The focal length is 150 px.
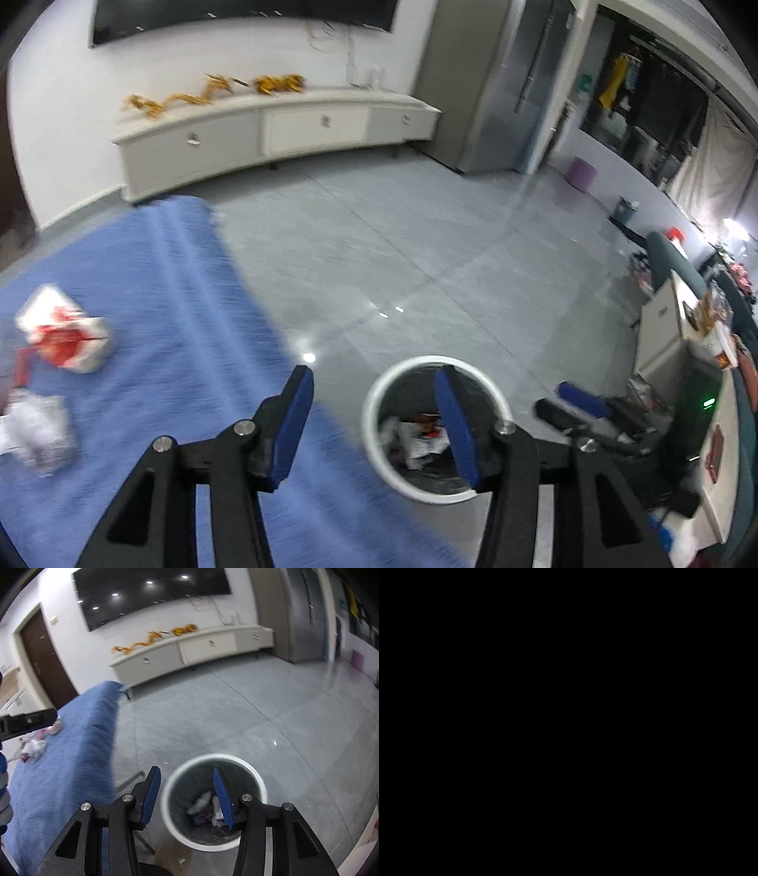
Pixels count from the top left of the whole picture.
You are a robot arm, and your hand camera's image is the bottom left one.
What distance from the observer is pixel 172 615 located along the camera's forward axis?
1130mm

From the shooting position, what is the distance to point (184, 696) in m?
1.130

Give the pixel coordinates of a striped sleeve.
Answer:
[3,793]

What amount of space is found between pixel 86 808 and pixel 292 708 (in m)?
1.078

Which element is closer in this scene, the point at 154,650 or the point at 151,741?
the point at 151,741

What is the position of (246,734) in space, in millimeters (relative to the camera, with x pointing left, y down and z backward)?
(-314, 9, -736)

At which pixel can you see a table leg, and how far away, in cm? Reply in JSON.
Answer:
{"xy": [131, 779], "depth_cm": 55.4}

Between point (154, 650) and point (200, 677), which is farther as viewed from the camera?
point (200, 677)

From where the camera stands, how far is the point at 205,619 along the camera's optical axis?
1231 mm

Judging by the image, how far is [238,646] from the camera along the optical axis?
1.277m

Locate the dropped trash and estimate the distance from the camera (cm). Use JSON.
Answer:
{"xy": [202, 803], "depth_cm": 44.5}

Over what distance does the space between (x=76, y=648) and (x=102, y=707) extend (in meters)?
1.450

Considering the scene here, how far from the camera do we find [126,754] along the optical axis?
0.824 metres

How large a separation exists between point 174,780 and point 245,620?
1.947 meters

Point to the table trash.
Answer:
(35,745)

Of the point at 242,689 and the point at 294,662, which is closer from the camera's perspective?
the point at 242,689

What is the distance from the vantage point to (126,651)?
1144 millimetres

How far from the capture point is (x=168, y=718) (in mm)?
980

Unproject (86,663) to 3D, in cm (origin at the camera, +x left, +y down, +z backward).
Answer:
(109.8, -75.0, -117.6)

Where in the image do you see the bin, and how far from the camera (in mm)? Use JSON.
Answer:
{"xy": [166, 807], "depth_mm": 310}

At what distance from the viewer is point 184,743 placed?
2.600ft

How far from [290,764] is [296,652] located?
1.424 metres
